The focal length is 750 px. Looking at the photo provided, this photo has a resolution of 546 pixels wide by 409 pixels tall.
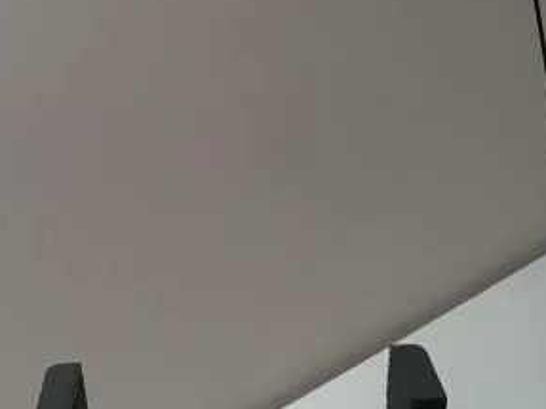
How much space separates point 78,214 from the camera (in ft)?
1.22

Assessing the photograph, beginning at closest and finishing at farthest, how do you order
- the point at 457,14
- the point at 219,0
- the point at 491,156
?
the point at 219,0 → the point at 457,14 → the point at 491,156

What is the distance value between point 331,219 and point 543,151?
17.0cm

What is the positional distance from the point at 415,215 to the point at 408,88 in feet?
0.27

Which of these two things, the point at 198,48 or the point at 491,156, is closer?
the point at 198,48

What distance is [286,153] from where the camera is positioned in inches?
16.68

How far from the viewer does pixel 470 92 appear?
48.0 cm

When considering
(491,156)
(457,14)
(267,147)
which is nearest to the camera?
(267,147)

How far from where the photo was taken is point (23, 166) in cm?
35.1

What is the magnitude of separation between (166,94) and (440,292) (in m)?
0.23

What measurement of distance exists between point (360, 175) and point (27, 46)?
209 mm

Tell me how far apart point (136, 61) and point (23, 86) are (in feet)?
0.19

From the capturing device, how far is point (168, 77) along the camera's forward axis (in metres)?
0.38

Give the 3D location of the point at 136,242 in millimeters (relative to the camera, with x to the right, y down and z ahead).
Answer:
(-72, 19, 391)

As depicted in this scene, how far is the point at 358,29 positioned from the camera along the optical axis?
428 mm

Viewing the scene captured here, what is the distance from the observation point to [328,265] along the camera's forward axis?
18.00 inches

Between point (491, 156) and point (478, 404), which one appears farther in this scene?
point (491, 156)

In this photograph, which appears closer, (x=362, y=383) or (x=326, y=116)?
(x=326, y=116)

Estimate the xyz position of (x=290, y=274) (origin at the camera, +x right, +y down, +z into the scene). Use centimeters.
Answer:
(0.9, 4.0, 44.5)

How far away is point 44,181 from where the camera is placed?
14.10 inches

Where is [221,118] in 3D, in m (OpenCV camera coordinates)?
(-0.028, -0.046, 0.399)

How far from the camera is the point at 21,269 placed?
36.3 centimetres

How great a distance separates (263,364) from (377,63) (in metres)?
0.19
